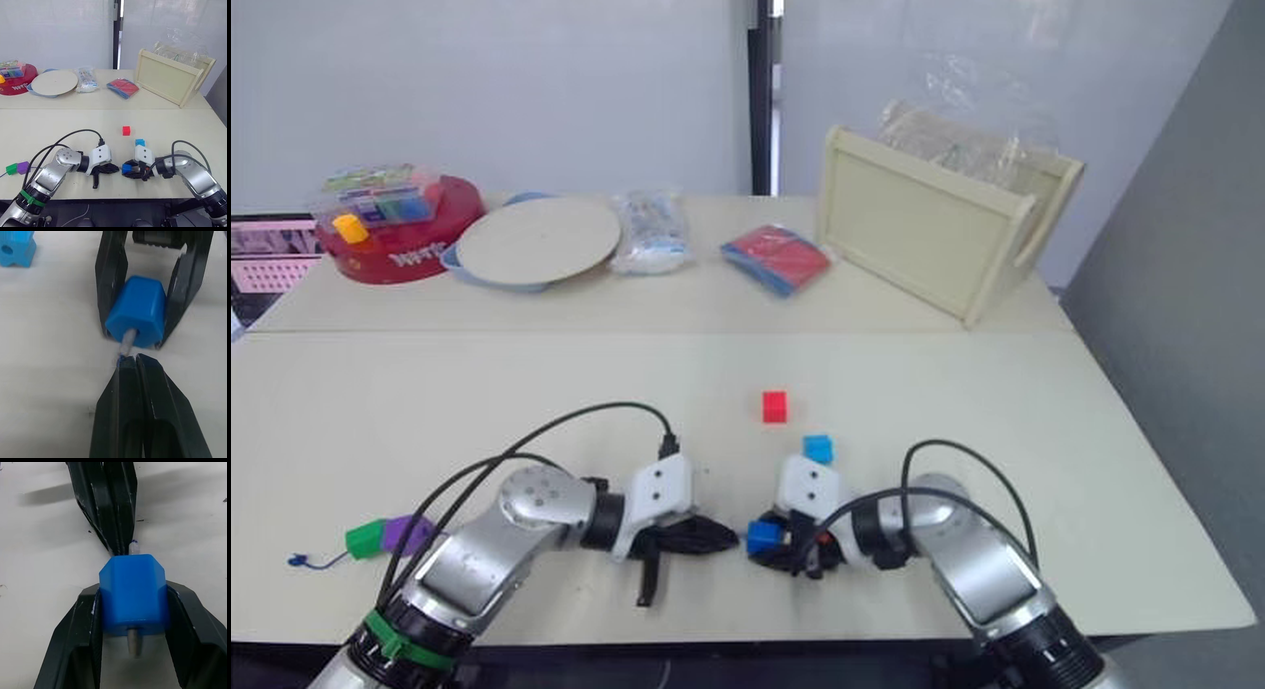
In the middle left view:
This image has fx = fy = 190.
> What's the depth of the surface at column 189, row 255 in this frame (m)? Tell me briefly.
Estimated at 0.098 metres.
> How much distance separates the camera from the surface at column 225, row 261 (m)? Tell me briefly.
Maybe 0.163 metres.
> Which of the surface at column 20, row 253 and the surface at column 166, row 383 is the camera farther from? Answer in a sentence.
It would be the surface at column 20, row 253.
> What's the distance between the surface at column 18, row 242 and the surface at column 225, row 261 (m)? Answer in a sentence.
My estimate is 0.173 metres.
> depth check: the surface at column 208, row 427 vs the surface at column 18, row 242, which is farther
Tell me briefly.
The surface at column 18, row 242, I'd say.
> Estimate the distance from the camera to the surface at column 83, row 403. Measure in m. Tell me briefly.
Depth: 0.099 metres.
